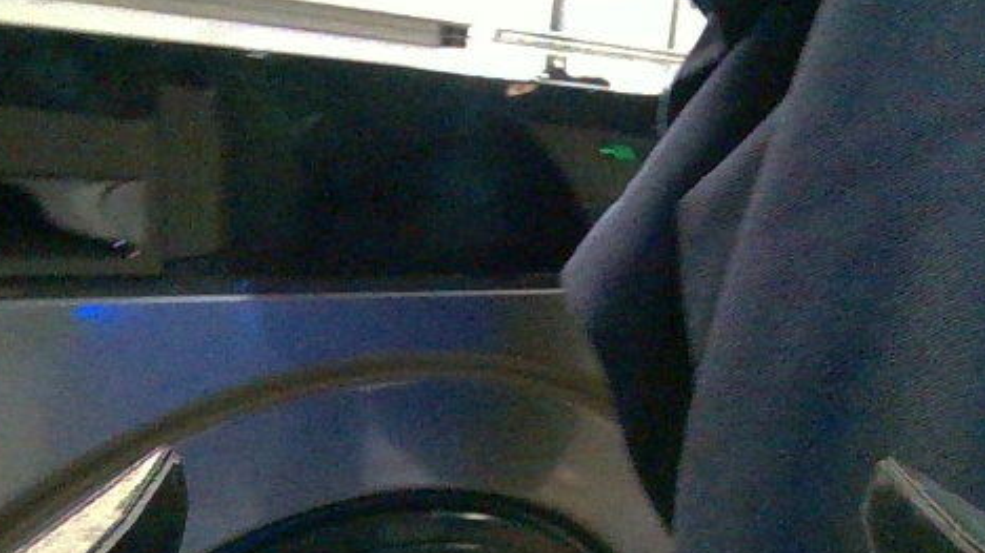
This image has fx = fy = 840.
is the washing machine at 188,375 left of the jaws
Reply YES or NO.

YES

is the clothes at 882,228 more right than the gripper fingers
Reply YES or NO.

YES

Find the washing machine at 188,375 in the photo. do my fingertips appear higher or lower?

lower

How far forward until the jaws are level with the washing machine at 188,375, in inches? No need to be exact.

7 in

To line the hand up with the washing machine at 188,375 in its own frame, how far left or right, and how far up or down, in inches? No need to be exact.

left by 4 in, down by 4 in

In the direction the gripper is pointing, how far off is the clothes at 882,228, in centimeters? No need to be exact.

8 cm

